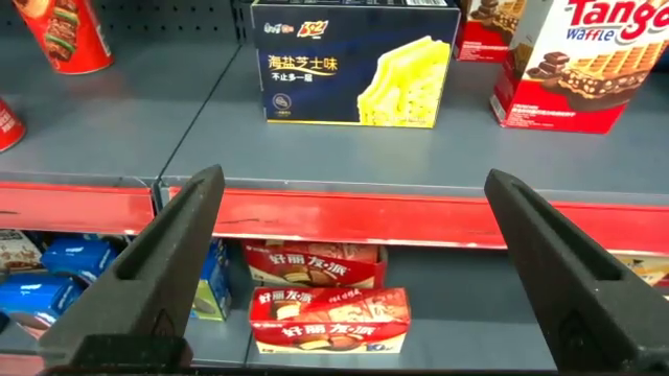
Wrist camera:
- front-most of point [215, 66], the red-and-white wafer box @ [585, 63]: the red-and-white wafer box @ [585, 63]
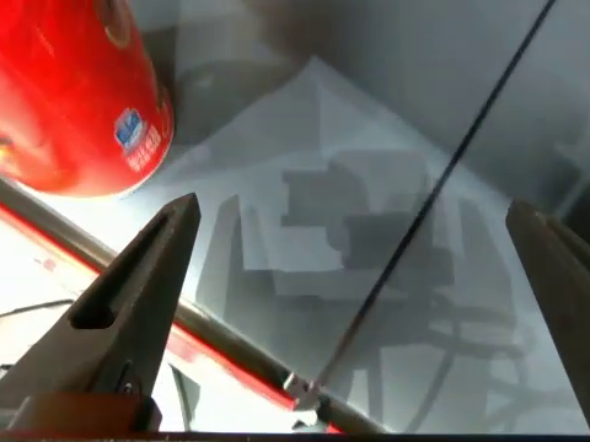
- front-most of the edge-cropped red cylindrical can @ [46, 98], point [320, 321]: the edge-cropped red cylindrical can @ [46, 98]
